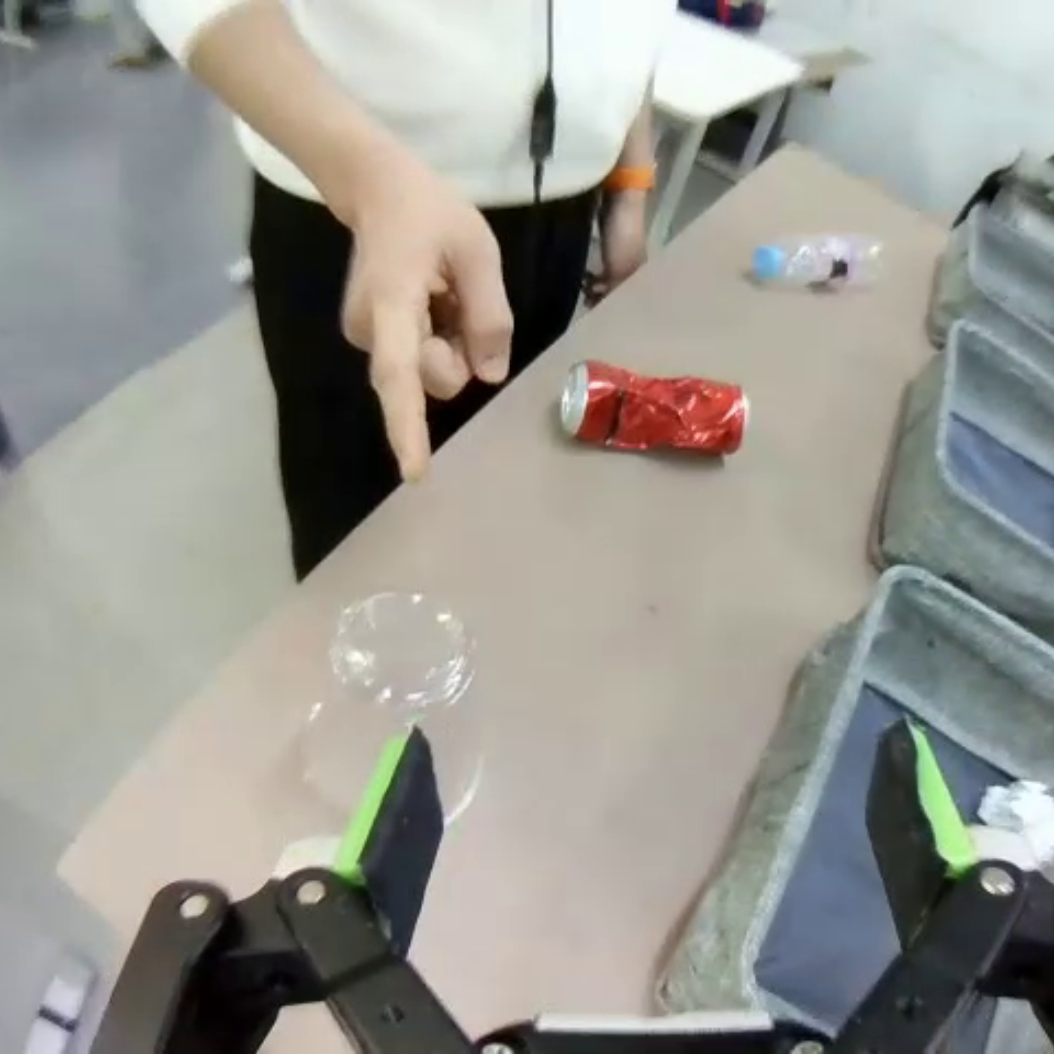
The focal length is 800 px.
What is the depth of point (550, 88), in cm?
51.8
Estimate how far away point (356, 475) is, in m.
0.762
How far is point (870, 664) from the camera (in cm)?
47.7
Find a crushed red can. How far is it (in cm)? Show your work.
Position in the image: (618, 407)
Edges: (563, 398), (745, 427)
Size in pixels = √((745 - 563)² + (427 - 398)²) = 184 px
Physical size ≈ 12.8 cm
Distance = focal length · physical size / size in pixels = 800 · 12.8 / 184 = 55.7 cm
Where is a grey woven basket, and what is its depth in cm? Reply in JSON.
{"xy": [1000, 697], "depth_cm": 47.3}
